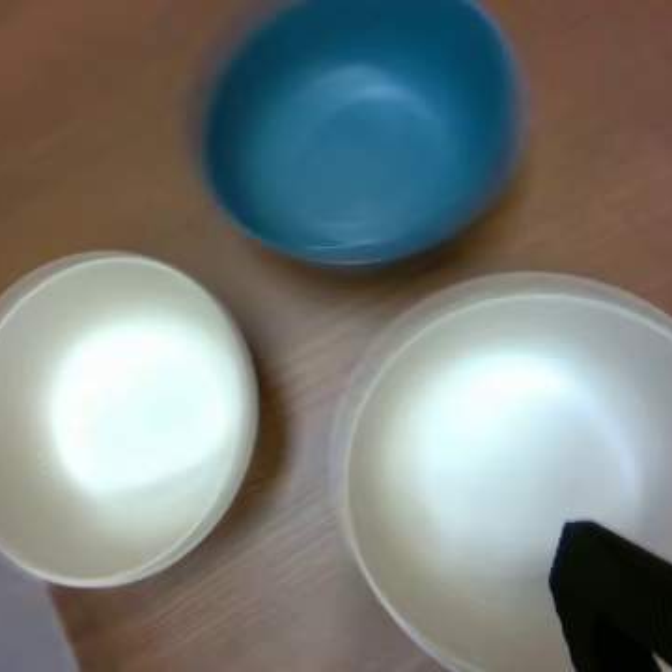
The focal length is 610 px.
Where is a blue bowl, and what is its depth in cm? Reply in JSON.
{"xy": [363, 133], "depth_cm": 37.1}
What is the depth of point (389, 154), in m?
0.364
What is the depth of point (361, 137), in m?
0.371
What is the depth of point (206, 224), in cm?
39.3
